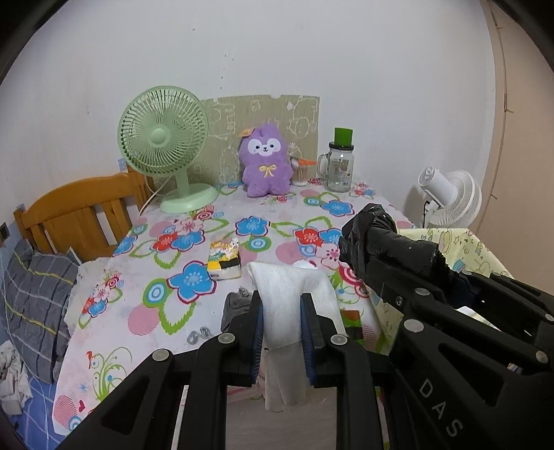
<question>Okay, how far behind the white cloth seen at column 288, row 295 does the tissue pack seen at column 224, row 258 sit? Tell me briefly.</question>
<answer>Roughly 214mm.</answer>
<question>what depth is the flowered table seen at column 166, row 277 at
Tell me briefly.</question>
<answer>317mm or so.</answer>
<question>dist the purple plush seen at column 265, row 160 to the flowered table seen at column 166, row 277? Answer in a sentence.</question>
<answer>My estimate is 387mm.</answer>
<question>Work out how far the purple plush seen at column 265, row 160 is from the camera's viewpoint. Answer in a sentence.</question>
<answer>I'd estimate 560mm.</answer>
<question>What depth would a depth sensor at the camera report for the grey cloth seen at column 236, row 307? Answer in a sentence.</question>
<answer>The camera is 215mm from the grey cloth seen at column 236, row 307.</answer>
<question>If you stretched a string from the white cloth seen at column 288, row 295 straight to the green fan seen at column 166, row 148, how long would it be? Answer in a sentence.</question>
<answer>I'd say 427mm.</answer>
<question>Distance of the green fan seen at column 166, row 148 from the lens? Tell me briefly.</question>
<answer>Somewhere near 398mm.</answer>
